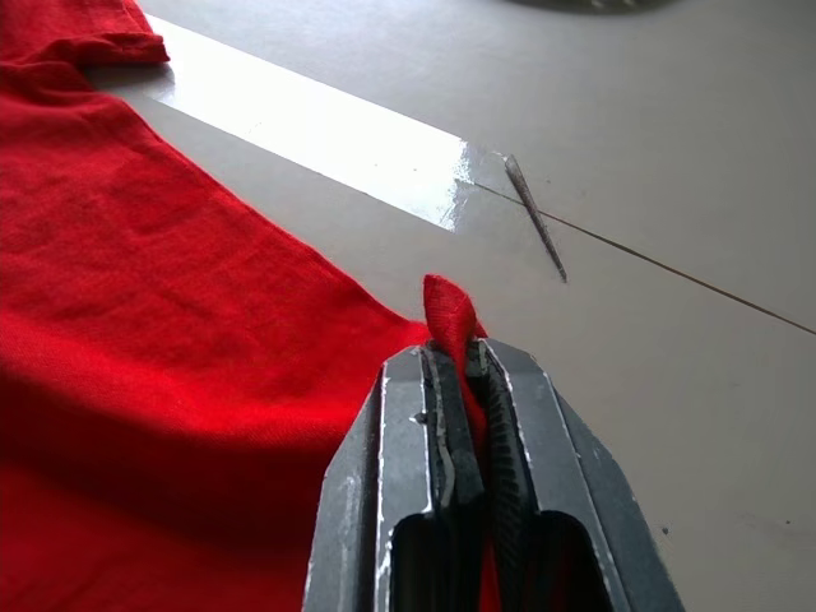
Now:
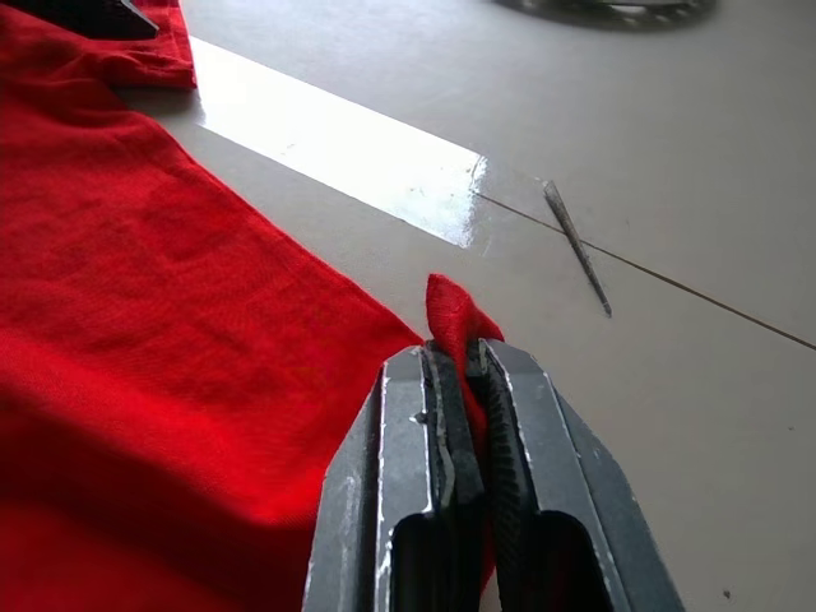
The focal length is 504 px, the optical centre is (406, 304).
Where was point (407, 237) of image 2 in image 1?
[371, 210]
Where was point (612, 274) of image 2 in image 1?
[569, 243]
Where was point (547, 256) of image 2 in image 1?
[507, 227]
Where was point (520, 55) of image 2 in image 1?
[486, 37]
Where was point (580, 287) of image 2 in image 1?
[538, 255]
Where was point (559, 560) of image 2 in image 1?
on the gripper
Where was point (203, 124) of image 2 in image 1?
[170, 101]
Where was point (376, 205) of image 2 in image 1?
[341, 180]
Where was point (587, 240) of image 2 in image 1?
[544, 210]
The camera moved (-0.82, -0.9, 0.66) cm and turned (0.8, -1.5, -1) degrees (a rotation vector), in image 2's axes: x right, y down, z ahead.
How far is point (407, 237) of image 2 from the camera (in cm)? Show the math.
Match in image 1: (371, 210)
Lens distortion: small
Without the rotation = (371, 210) rotated by (-0.8, 1.5, 1) degrees = (386, 217)
Shift in x = 386 − 407 = -21 px
Pixels from centre = 386 − 406 = -20 px
Depth = (focal length × move right − pixels from centre × move ahead) ÷ shift = (504 × (-0.82) − (-20) × 0.66) ÷ (-21) = (-413.28 − (-13.2)) ÷ (-21) = -400.08 ÷ (-21) = 19.1 cm
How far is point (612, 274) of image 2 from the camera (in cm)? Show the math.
Match in image 1: (569, 243)
Lens distortion: small
Without the rotation = (569, 243) rotated by (-0.8, 1.5, 1) degrees = (584, 253)
Shift in x = 584 − 612 = -28 px
Pixels from centre = 584 − 406 = 178 px
Depth = (focal length × move right − pixels from centre × move ahead) ÷ shift = (504 × (-0.82) − 178 × 0.66) ÷ (-28) = (-413.28 − 117.48) ÷ (-28) = -530.76 ÷ (-28) = 19.0 cm
